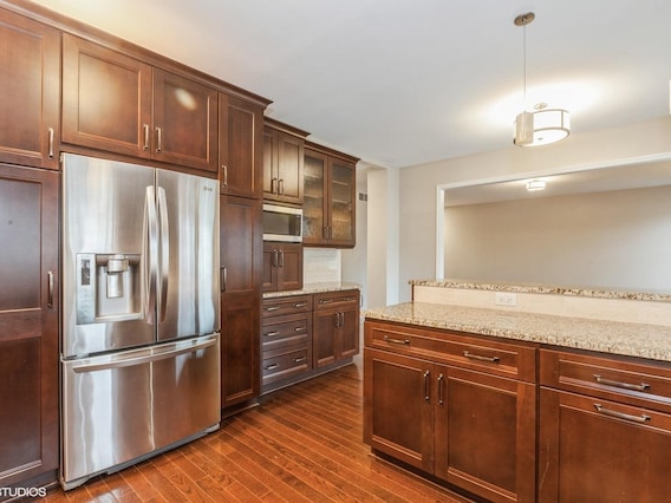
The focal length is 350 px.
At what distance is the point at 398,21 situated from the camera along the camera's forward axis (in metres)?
2.01

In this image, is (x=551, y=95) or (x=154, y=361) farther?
(x=551, y=95)

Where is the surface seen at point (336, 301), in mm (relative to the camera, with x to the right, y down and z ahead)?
(-1, 558, 3863)

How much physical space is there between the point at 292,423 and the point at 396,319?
51.7 inches

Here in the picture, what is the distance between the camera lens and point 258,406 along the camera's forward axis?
295cm

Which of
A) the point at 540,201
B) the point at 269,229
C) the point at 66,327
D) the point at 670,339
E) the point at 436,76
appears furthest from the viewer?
the point at 540,201

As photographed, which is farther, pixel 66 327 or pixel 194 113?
pixel 194 113

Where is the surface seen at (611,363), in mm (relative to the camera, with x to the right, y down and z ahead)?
(1131, 459, 1462)

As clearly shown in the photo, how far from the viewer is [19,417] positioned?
1741mm

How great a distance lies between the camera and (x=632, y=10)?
1949 mm

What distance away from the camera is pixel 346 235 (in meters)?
4.48

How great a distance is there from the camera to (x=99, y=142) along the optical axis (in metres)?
1.99

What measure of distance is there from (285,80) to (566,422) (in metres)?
2.73

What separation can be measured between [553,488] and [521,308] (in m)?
0.96

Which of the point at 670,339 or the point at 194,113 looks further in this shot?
the point at 194,113

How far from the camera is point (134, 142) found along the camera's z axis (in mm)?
2134

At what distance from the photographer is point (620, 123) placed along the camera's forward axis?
3705 mm

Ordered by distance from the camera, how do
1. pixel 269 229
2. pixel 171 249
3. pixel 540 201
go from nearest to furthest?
pixel 171 249 → pixel 269 229 → pixel 540 201

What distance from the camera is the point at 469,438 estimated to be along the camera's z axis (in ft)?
5.88

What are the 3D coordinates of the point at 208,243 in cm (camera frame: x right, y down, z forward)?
(-91, -5, 245)

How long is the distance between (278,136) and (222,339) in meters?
2.01

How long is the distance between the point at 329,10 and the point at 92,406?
2557 mm

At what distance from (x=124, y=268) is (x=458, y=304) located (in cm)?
216
